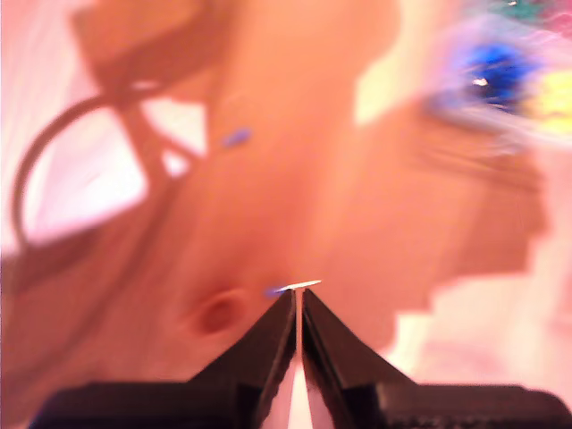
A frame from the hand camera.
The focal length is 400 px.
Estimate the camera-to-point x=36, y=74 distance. around 121 millimeters
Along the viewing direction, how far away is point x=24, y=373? around 137 millimeters
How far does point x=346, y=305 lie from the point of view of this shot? around 150 millimeters
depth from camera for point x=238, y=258 around 141 millimeters
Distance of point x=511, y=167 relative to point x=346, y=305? around 79 millimeters
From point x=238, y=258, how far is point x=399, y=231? around 59 millimeters
